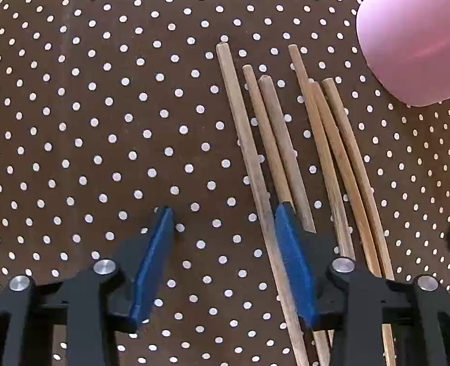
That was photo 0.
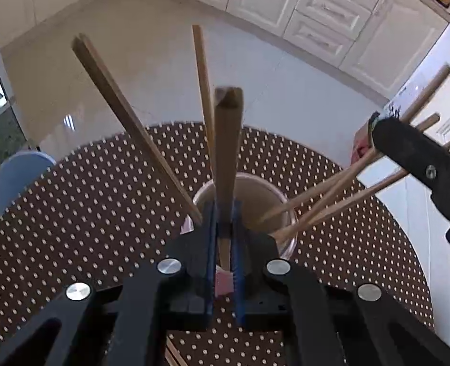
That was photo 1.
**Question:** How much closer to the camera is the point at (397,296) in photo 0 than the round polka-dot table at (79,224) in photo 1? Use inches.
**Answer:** 7.9 inches

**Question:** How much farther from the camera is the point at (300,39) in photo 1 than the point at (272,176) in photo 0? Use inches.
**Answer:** 57.4 inches

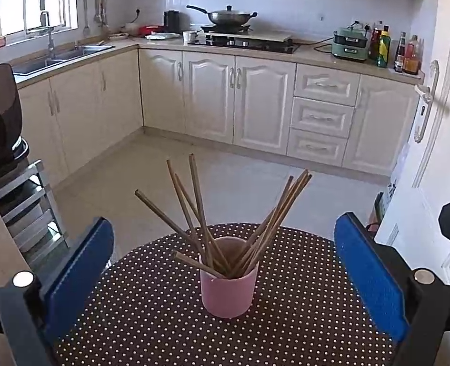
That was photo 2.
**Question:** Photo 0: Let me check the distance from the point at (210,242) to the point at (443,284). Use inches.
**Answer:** 6.0 inches

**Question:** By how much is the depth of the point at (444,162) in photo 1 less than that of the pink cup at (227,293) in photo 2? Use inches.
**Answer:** 11.1 inches

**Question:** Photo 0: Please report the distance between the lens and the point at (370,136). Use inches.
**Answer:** 5.2 inches

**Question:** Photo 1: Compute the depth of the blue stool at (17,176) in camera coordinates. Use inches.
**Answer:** 29.2 inches

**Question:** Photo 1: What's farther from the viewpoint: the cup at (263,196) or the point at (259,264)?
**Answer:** the cup at (263,196)

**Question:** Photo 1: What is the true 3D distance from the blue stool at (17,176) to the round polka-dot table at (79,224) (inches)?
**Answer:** 26.7 inches

